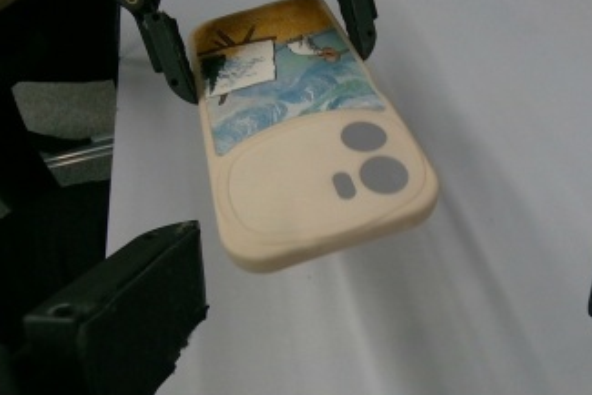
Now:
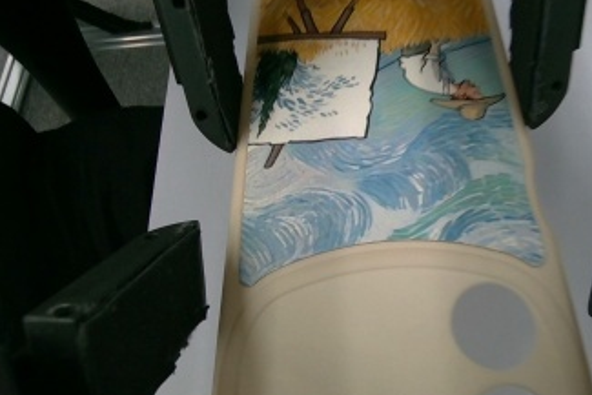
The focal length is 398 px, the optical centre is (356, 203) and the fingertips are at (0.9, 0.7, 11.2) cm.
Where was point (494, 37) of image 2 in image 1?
[337, 27]
